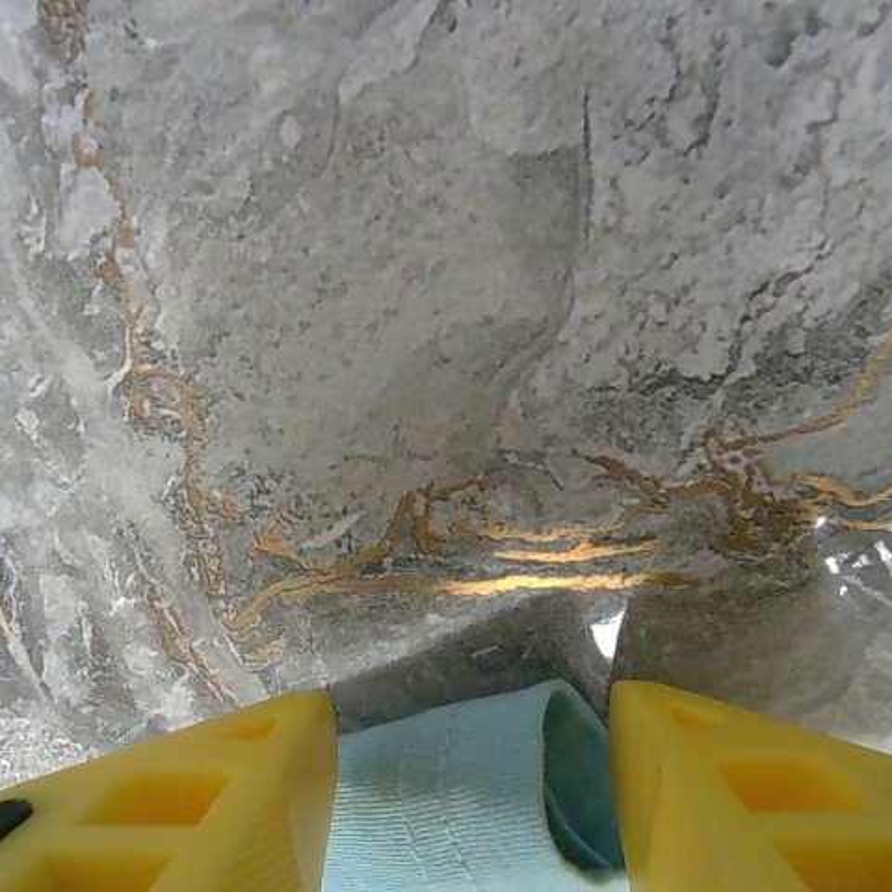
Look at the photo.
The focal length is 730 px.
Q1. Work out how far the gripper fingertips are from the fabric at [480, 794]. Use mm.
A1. 9 millimetres

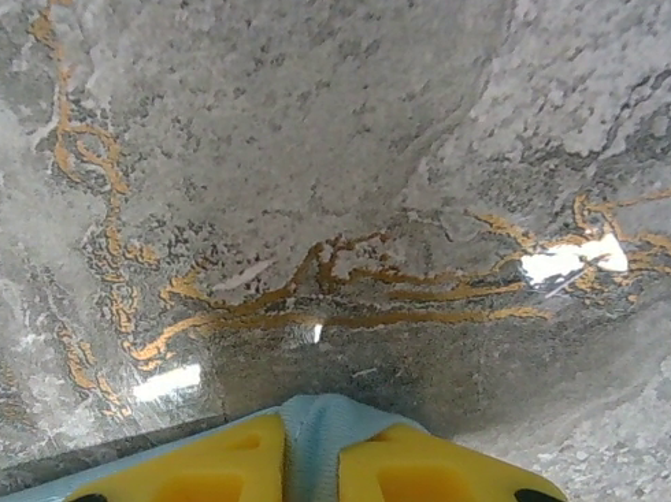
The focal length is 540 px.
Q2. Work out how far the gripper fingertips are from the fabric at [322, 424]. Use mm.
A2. 11 millimetres

